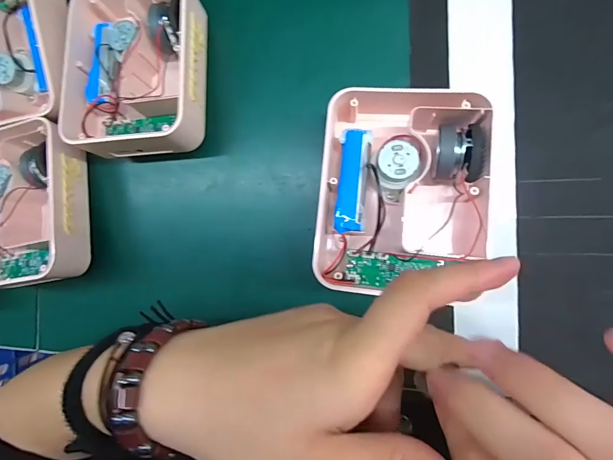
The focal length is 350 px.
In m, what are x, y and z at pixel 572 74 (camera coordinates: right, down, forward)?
(0.173, -0.103, 0.241)

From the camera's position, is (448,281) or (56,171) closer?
(448,281)

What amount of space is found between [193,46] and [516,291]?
285 millimetres

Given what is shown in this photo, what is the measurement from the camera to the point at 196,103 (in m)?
0.247

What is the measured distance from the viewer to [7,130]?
28.8 centimetres

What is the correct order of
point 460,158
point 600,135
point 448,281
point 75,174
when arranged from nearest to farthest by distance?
point 448,281 → point 460,158 → point 600,135 → point 75,174

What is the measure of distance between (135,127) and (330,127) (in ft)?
0.489

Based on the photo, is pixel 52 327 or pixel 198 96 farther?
pixel 52 327

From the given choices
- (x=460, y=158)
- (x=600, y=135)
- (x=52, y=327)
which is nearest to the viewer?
(x=460, y=158)

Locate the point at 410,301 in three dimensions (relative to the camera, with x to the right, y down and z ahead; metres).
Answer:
(0.037, 0.025, 0.134)

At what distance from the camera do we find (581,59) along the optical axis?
0.242 meters

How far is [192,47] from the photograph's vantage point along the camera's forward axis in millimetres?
241

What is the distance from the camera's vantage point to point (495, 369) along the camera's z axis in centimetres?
11.9

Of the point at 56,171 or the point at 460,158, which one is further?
the point at 56,171

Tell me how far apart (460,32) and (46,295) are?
40.7 centimetres

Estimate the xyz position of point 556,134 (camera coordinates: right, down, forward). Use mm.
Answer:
(164, -64, 246)

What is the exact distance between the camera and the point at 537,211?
253 millimetres

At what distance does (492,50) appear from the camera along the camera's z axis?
25.1 cm

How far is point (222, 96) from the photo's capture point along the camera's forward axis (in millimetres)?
271

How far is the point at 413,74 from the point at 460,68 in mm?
31

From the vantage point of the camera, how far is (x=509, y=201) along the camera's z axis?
10.12 inches

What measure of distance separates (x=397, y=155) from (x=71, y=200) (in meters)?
0.249

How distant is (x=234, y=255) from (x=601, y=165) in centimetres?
26.6
